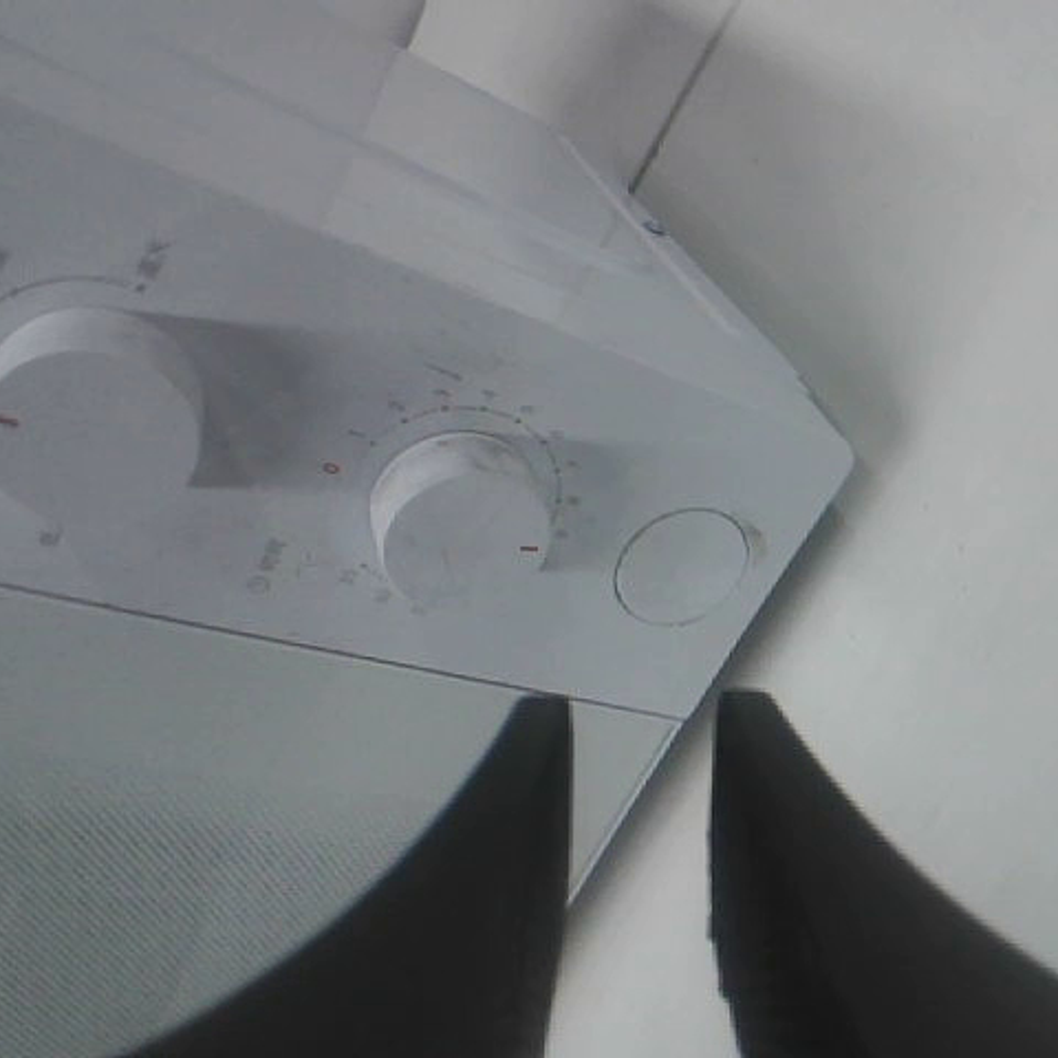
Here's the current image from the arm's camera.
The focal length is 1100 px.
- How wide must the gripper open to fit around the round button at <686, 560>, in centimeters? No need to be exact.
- About 3 centimeters across.
